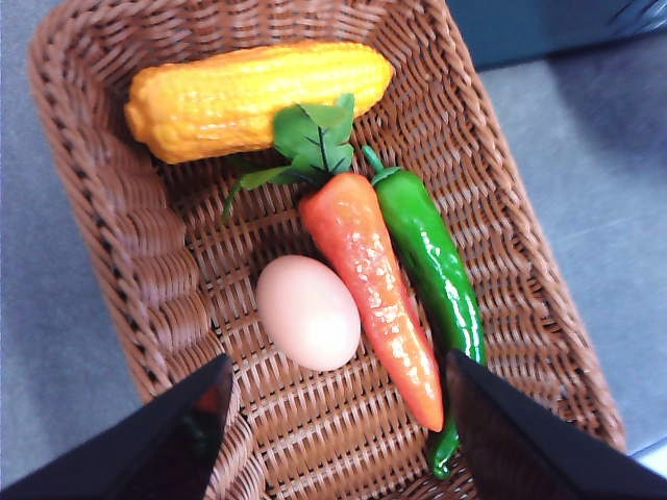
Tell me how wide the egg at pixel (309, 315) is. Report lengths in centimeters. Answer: about 4.3 centimeters
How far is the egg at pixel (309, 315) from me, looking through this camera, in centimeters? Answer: about 21.5 centimeters
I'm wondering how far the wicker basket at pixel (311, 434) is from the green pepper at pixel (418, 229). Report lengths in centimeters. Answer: about 12.1 centimeters
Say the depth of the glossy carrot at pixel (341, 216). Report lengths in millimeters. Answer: about 227 millimeters
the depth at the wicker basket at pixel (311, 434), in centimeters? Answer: about 24.8 centimeters
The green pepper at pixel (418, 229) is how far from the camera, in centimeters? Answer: about 24.3 centimeters
